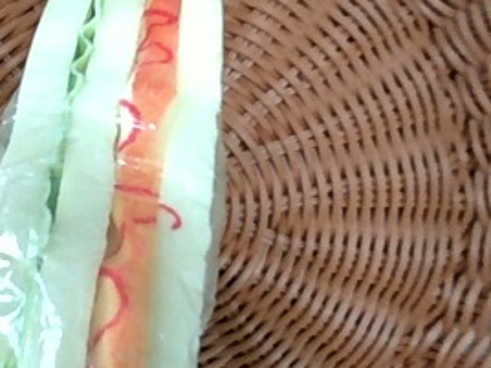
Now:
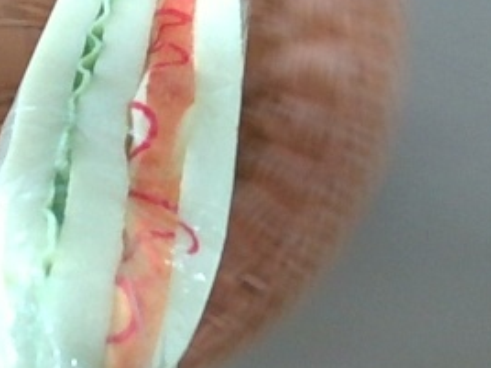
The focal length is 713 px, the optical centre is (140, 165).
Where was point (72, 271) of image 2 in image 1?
moved
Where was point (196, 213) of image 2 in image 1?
moved
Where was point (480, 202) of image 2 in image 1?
out of view
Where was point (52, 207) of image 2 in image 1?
moved
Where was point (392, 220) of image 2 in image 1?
out of view
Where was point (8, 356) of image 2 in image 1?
moved
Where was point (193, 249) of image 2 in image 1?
moved
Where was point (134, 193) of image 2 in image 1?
moved
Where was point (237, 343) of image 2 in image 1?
out of view
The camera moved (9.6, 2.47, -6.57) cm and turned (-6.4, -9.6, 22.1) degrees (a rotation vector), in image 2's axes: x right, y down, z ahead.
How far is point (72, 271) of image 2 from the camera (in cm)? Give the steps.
In image 1: it moved, so can't triangulate
Depth by eye ~ 12.8 cm
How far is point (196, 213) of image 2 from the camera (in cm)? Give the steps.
In image 1: it moved, so can't triangulate
Depth by eye ~ 14.4 cm
